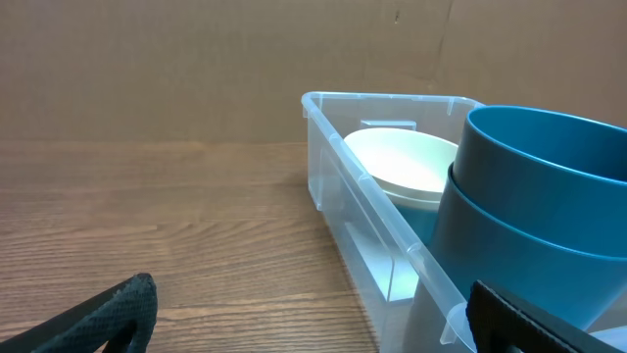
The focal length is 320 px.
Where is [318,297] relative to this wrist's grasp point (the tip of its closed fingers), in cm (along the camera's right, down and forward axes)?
(0.5, 8.2, 21.2)

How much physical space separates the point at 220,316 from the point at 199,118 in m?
0.387

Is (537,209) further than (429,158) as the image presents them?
No

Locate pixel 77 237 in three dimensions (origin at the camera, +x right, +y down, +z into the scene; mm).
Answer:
(-260, 66, 345)

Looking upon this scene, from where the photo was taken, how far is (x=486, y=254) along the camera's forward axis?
14.6cm

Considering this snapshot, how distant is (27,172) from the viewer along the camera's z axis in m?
0.450

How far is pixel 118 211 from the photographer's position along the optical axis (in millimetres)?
392

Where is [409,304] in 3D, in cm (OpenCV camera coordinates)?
(6.0, 8.1, 20.3)

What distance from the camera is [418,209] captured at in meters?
0.317

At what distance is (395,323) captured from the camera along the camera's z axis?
22.9cm

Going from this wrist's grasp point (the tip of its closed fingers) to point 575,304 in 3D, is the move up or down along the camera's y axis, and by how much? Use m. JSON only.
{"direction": "down", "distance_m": 0.021}

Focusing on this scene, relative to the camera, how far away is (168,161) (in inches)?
20.27

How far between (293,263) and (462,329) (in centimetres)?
22.3

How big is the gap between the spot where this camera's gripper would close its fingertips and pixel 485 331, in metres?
0.049

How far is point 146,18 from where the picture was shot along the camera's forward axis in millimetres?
472

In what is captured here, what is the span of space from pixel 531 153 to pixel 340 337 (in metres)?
0.204

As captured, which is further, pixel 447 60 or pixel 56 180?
pixel 447 60

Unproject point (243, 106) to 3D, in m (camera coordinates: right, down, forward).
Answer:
(-0.128, -0.128, 0.572)

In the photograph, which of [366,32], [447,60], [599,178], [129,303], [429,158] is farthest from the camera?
[447,60]

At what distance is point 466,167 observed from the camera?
0.149m

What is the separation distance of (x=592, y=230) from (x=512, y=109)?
8.0cm

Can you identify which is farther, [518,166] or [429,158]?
[429,158]

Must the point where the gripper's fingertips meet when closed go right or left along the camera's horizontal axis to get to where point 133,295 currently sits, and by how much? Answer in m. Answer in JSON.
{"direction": "left", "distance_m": 0.047}

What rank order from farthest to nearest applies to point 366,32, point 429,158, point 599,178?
point 366,32 > point 429,158 > point 599,178

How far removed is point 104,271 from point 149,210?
0.103 m

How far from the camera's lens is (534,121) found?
17.7cm

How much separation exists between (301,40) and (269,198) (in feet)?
0.911
